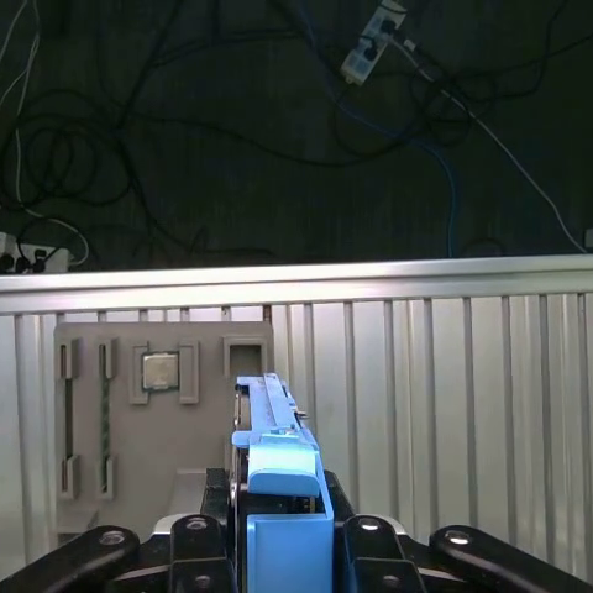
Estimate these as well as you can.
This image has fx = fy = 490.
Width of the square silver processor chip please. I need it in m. 0.033 m wide.
